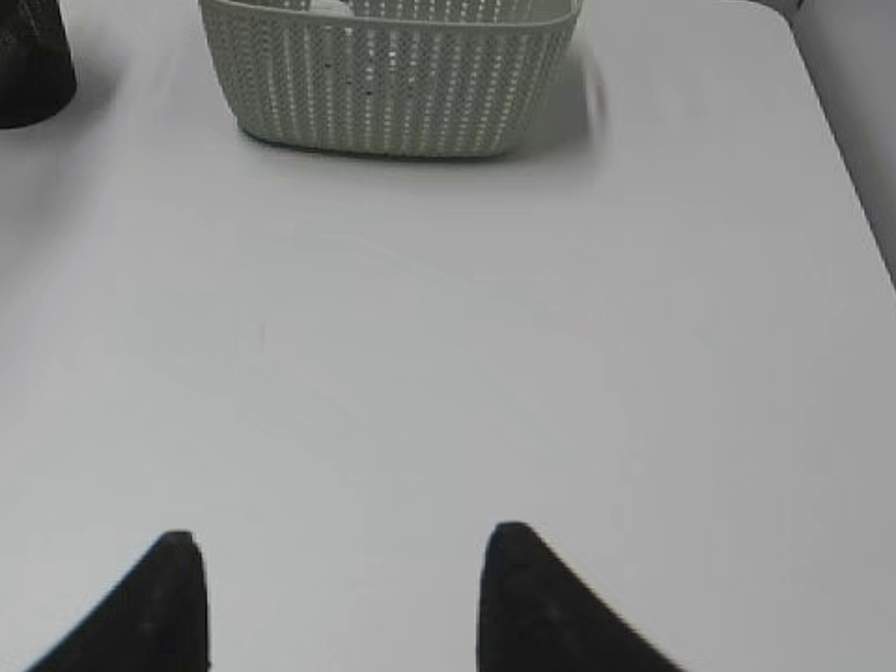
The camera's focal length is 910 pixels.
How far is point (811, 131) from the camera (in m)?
0.538
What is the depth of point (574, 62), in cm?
57.8
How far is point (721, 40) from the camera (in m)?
0.595
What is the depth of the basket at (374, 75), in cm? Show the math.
Real size ≈ 17.6 cm
Edge pixels: (219, 76), (551, 76)
Apparent size = 551 − 219 = 332 px
Distance from the camera = focal length × real size ÷ apparent size = 910 × 17.6 ÷ 332 = 48.2 cm
